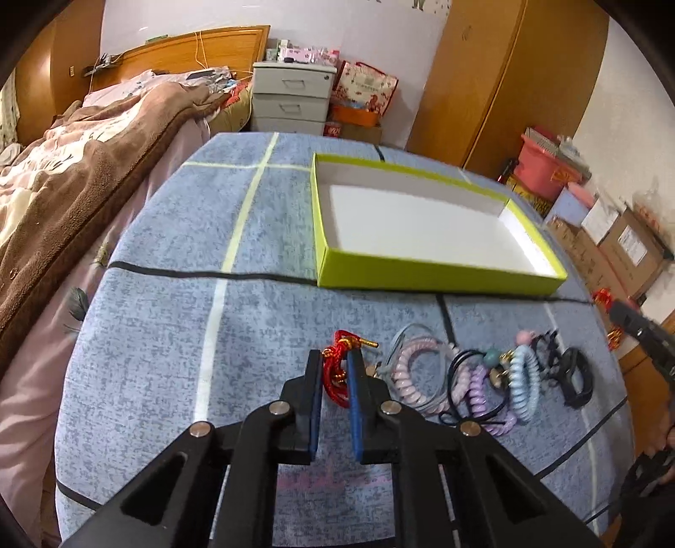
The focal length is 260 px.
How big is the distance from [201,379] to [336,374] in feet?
0.23

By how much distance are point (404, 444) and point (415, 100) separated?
6.333ft

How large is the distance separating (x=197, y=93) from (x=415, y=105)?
1365 mm

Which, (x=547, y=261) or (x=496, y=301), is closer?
(x=496, y=301)

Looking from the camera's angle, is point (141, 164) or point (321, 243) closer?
point (321, 243)

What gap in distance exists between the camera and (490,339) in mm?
172

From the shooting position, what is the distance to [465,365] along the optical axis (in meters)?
0.15

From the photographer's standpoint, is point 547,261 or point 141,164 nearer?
point 547,261

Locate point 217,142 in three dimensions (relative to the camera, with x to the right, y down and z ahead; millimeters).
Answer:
(-162, -206, 292)

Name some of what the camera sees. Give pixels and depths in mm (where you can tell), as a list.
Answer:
- lime-green box [439, 278]: 174 mm
- black bracelet [574, 380]
- red cord bracelet [338, 371]

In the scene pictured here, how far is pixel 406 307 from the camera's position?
0.578 feet

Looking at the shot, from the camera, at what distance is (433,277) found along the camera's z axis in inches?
6.78

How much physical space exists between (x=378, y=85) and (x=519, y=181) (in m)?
0.97

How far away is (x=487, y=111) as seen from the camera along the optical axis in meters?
0.73

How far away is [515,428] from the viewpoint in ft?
0.42

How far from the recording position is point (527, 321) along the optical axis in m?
0.19

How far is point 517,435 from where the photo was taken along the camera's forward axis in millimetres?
126

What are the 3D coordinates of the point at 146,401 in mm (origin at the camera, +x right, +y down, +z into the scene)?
(-99, 59, 102)
